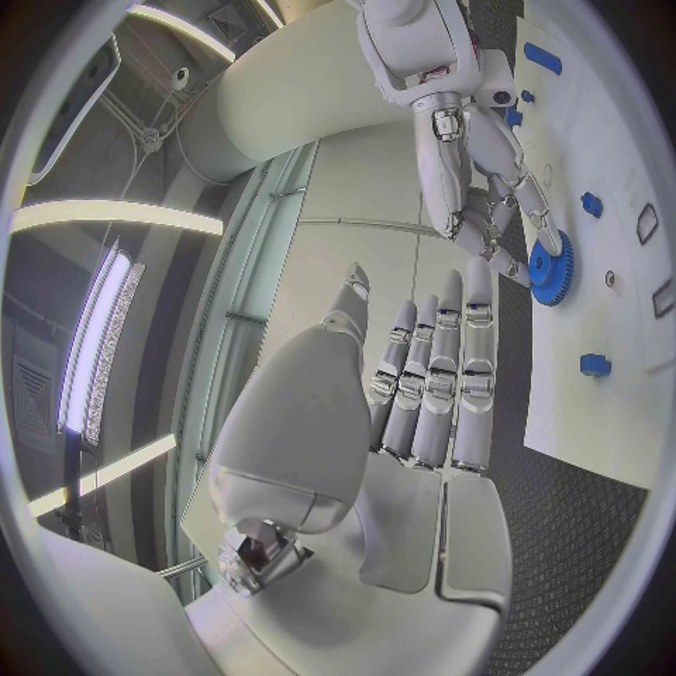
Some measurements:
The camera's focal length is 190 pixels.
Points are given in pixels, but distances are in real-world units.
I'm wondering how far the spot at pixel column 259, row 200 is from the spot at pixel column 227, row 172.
47 centimetres
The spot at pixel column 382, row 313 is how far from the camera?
98 centimetres
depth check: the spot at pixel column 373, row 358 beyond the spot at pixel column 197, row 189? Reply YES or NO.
NO
